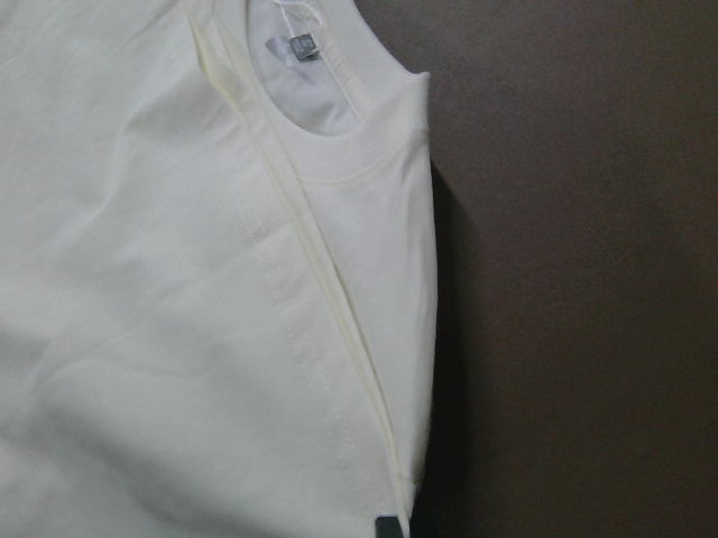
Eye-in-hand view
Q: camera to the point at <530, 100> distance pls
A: 23.0 centimetres
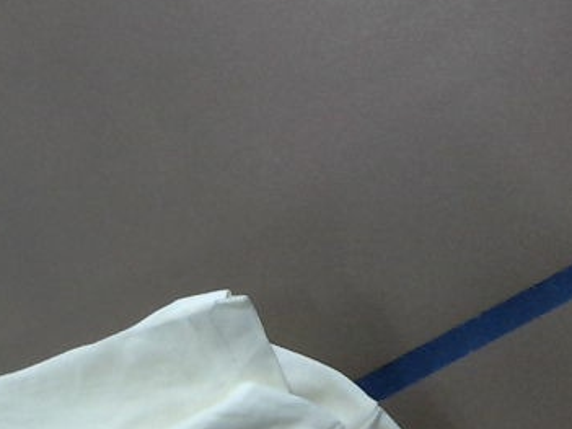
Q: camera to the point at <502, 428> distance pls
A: 25.9 centimetres
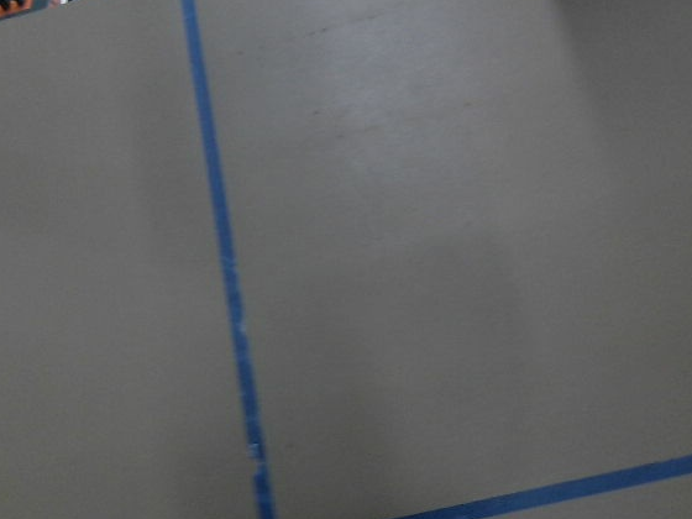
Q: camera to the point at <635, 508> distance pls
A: 32.8 centimetres
